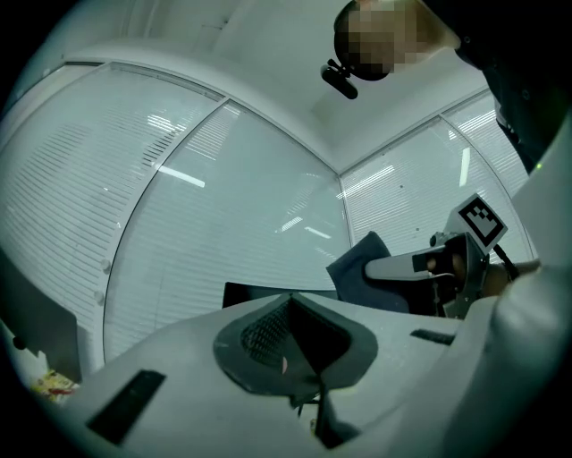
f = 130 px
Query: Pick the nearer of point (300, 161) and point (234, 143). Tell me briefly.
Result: Point (234, 143), it seems.
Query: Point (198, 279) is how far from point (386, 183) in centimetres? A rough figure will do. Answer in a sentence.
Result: They're about 138 cm apart.
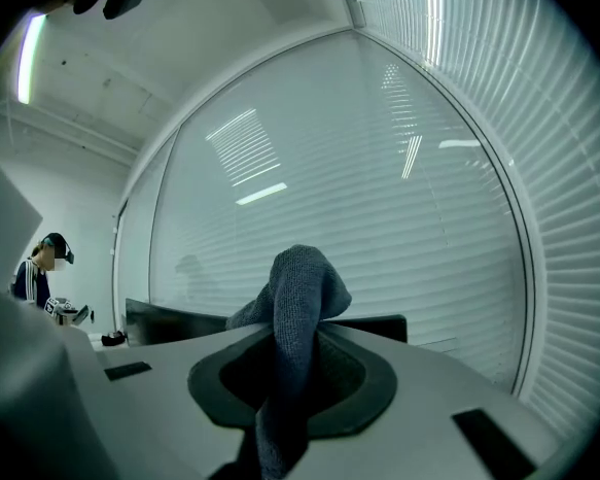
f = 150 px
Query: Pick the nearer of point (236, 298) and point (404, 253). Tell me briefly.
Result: Point (404, 253), it seems.
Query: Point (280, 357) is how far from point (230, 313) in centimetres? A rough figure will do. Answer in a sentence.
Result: They're about 37 cm apart.
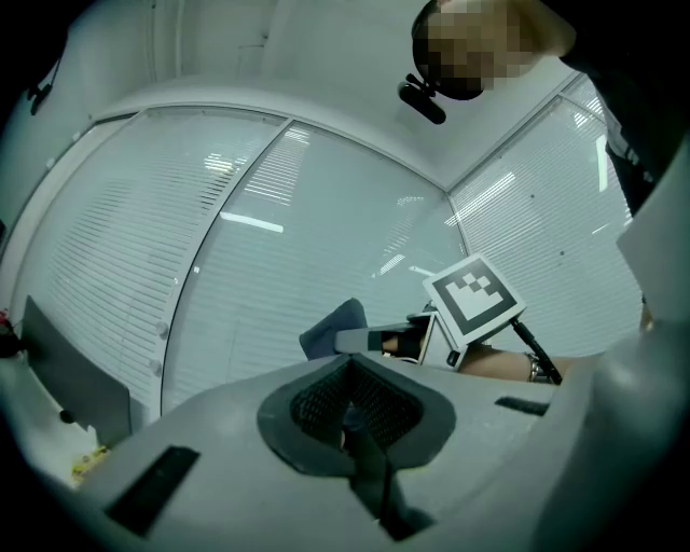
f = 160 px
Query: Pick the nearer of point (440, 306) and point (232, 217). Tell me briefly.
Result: Point (440, 306), it seems.
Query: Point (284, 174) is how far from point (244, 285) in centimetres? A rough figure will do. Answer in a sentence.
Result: They're about 49 cm apart.
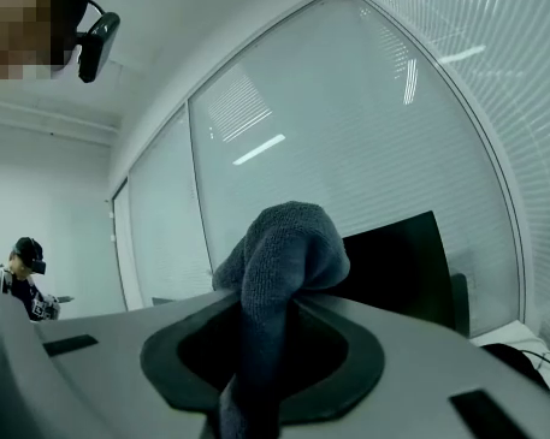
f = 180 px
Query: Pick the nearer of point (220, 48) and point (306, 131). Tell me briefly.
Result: Point (306, 131), it seems.
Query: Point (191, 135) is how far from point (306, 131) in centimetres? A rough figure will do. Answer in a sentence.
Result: They're about 81 cm apart.
